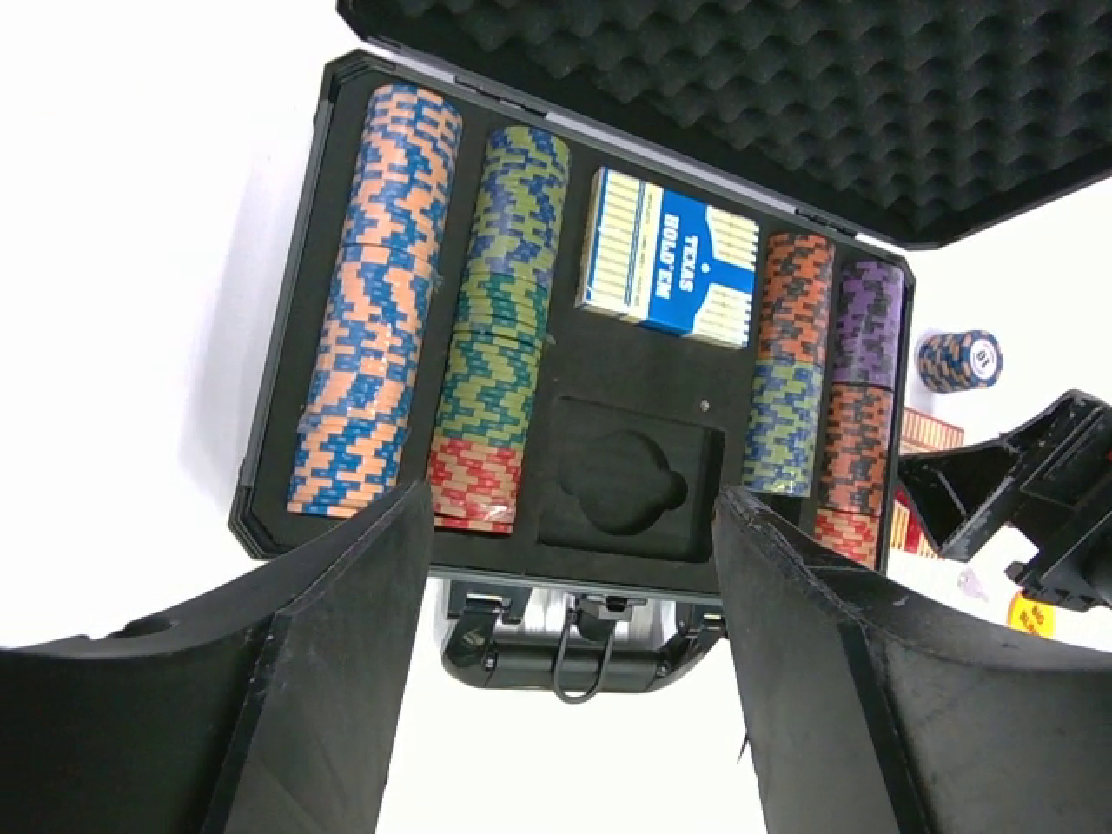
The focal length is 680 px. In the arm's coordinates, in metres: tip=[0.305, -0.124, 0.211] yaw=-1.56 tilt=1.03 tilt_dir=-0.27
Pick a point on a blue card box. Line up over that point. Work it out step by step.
Blue card box: pixel (666, 264)
Where the gripper would land: (406, 496)
Offset right in the picture: about 0.106 m
Offset up in the picture: about 0.108 m
Picture right, in the arm's axes = (cos(yaw), sin(yaw)) = (cos(-1.56), sin(-1.56)) = (0.011, -1.000)
Picture up, in the arm's axes = (-sin(yaw), cos(yaw)) = (1.000, 0.011)
Move = offset right * picture right + offset up * picture up = 0.106 * (0.011, -1.000) + 0.108 * (1.000, 0.011) = (0.109, -0.105) m
New position = tip + move = (0.305, -0.124) + (0.109, -0.105) = (0.414, -0.229) m
Length of the move = sqrt(0.109^2 + (-0.105)^2) = 0.151 m
Lined up to begin with (within 0.02 m)? 0.151 >= 0.02, so no
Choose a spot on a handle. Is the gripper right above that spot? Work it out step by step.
Handle: pixel (534, 668)
Where the gripper would land: (406, 496)
Offset right in the picture: about 0.058 m
Offset up in the picture: about -0.082 m
Picture right, in the arm's axes = (cos(yaw), sin(yaw)) = (cos(-1.56), sin(-1.56)) = (0.011, -1.000)
Picture up, in the arm's axes = (-sin(yaw), cos(yaw)) = (1.000, 0.011)
Move = offset right * picture right + offset up * picture up = 0.058 * (0.011, -1.000) + (-0.082) * (1.000, 0.011) = (-0.081, -0.059) m
New position = tip + move = (0.305, -0.124) + (-0.081, -0.059) = (0.224, -0.183) m
Length of the move = sqrt((-0.081)^2 + (-0.059)^2) = 0.100 m
Lined up (within 0.02 m)? 0.100 >= 0.02, so no
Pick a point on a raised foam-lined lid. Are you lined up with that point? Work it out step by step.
Raised foam-lined lid: pixel (782, 105)
Where the gripper would land: (406, 496)
Offset right in the picture: about 0.149 m
Offset up in the picture: about 0.178 m
Picture right, in the arm's axes = (cos(yaw), sin(yaw)) = (cos(-1.56), sin(-1.56)) = (0.011, -1.000)
Picture up, in the arm's axes = (-sin(yaw), cos(yaw)) = (1.000, 0.011)
Move = offset right * picture right + offset up * picture up = 0.149 * (0.011, -1.000) + 0.178 * (1.000, 0.011) = (0.180, -0.147) m
New position = tip + move = (0.305, -0.124) + (0.180, -0.147) = (0.485, -0.271) m
Length of the move = sqrt(0.180^2 + (-0.147)^2) = 0.232 m
Lined up (within 0.02 m)? 0.232 >= 0.02, so no
